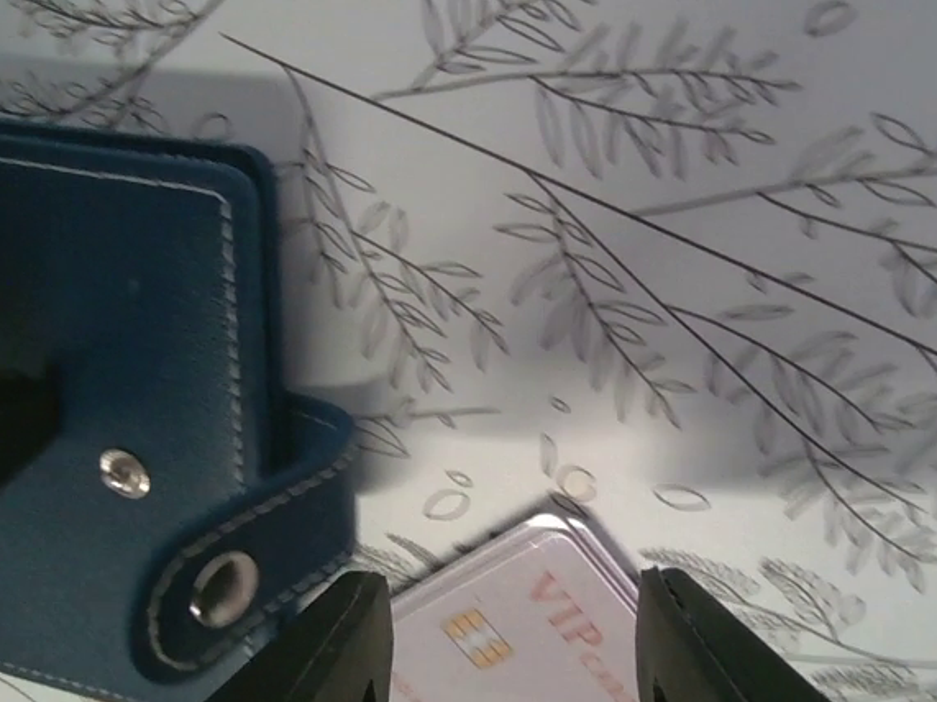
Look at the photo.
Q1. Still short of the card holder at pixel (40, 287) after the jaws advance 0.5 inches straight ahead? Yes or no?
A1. yes

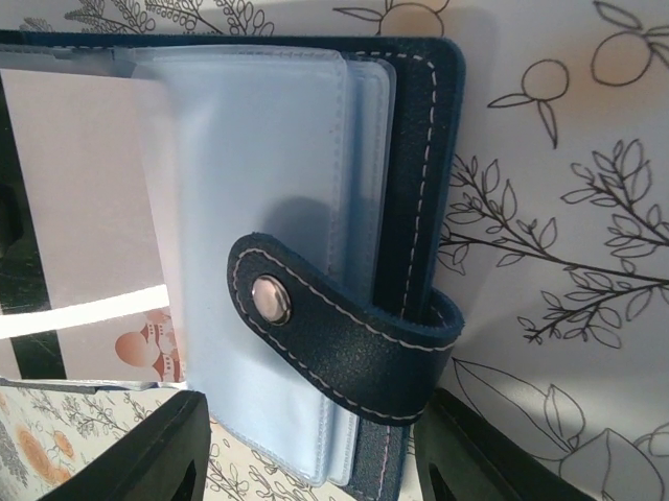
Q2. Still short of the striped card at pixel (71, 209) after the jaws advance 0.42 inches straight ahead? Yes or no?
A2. yes

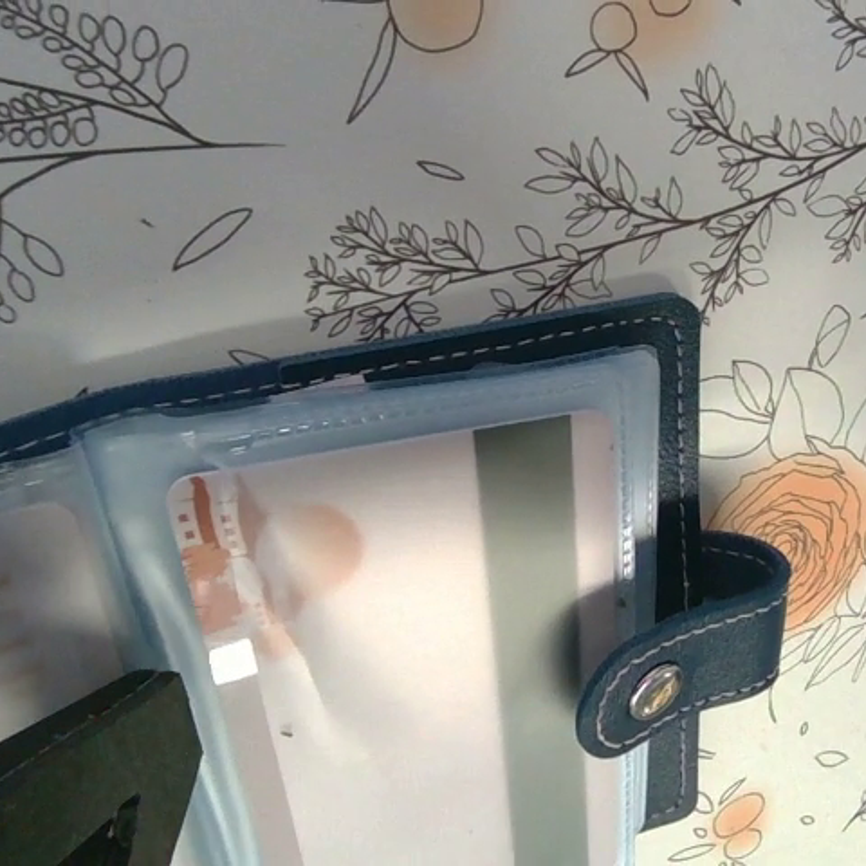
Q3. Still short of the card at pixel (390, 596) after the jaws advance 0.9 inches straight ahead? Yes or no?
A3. no

